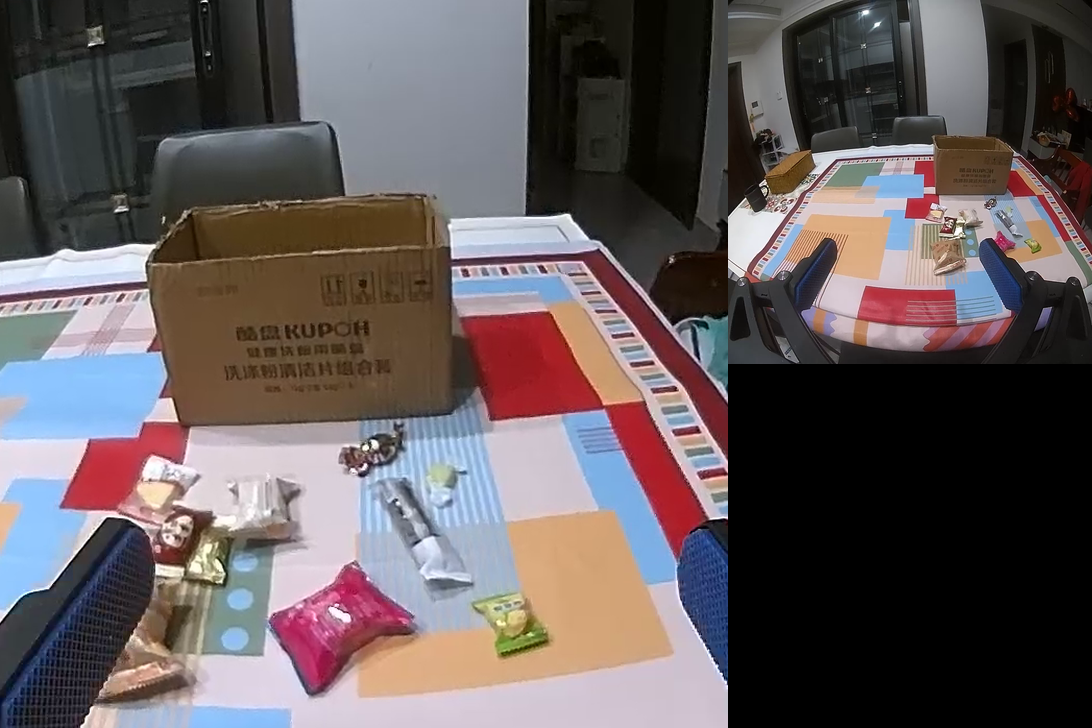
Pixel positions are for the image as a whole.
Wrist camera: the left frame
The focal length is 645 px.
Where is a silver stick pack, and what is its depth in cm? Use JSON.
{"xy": [424, 531], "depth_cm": 40.3}
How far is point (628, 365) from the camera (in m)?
0.594
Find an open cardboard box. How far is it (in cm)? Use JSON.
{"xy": [308, 328], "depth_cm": 48.2}
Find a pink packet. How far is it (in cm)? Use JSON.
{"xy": [341, 619], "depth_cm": 33.0}
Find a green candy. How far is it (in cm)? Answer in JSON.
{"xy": [512, 622], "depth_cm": 34.0}
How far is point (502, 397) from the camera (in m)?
0.557
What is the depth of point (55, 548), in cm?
40.0
